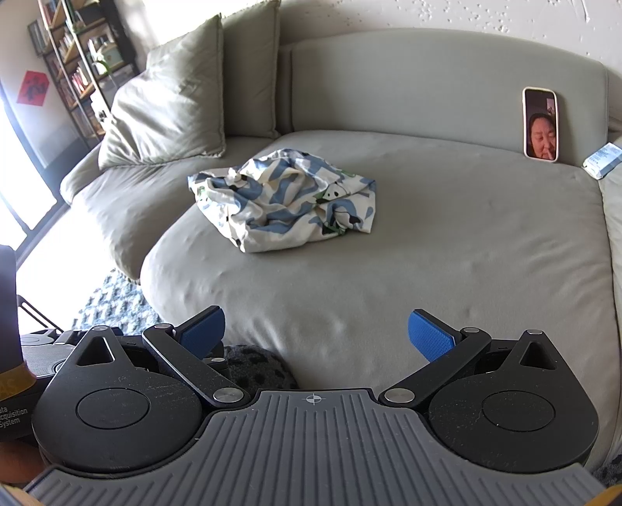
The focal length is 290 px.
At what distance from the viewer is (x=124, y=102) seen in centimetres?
97.2

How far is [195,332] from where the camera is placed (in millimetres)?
104

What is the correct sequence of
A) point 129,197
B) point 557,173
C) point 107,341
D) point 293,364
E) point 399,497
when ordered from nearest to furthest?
point 399,497
point 107,341
point 293,364
point 557,173
point 129,197

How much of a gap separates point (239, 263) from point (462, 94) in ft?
1.961

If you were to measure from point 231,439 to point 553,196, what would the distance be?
585 mm

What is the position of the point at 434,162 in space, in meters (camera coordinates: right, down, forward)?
(0.235, -0.187, 0.543)

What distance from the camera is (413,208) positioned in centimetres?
45.3

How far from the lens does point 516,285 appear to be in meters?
0.307

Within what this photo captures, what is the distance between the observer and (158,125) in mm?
869

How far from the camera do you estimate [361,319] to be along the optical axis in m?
0.320

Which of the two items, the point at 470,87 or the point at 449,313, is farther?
the point at 470,87

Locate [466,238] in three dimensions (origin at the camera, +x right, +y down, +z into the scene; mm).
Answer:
(214, -23, 385)

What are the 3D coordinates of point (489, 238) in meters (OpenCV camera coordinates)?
(0.250, -0.023, 0.376)

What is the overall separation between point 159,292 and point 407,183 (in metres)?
0.471

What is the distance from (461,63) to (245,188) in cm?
55.6

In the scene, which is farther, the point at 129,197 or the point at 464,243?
the point at 129,197

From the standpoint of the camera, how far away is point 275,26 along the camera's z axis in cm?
72.0

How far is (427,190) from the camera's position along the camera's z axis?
0.480 metres

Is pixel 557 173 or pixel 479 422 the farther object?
pixel 557 173

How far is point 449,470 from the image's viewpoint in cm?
3.6

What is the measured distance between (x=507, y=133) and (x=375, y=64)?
0.367 m

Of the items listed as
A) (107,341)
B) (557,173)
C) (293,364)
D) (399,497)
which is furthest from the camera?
(557,173)

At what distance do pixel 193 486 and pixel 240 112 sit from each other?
0.986 meters
